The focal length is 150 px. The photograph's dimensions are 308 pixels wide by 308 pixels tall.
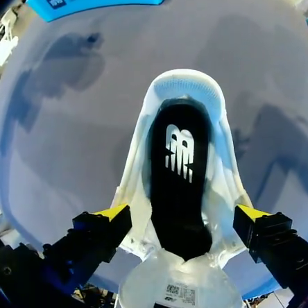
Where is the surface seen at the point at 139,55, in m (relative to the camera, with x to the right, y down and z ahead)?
(-0.028, -0.144, 0.181)

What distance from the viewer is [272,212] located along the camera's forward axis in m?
0.17

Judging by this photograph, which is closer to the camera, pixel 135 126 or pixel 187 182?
pixel 187 182

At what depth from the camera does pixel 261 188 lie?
176 millimetres

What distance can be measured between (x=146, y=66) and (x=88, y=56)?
0.11 metres

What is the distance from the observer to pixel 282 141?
164 mm

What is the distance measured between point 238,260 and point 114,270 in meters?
0.25

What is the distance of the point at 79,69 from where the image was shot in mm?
194

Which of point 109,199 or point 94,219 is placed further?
point 109,199

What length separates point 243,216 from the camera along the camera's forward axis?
0.08m

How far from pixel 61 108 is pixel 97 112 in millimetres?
79

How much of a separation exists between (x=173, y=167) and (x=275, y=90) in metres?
0.21

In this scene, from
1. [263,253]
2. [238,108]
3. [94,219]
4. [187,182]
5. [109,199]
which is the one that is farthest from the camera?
[109,199]

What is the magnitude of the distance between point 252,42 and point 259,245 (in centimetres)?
29.2

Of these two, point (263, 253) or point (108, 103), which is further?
point (108, 103)

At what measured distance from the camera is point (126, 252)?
21.0 centimetres

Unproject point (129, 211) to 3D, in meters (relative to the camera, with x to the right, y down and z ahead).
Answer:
(-0.020, 0.044, 0.106)

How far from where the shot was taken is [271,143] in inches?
6.62

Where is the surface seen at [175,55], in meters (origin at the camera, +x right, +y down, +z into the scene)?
(0.024, -0.143, 0.175)

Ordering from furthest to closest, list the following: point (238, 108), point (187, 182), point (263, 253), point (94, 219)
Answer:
point (238, 108) > point (187, 182) > point (94, 219) > point (263, 253)

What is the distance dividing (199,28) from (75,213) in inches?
14.68

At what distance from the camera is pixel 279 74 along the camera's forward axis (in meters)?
0.15

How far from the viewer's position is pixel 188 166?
0.15 m
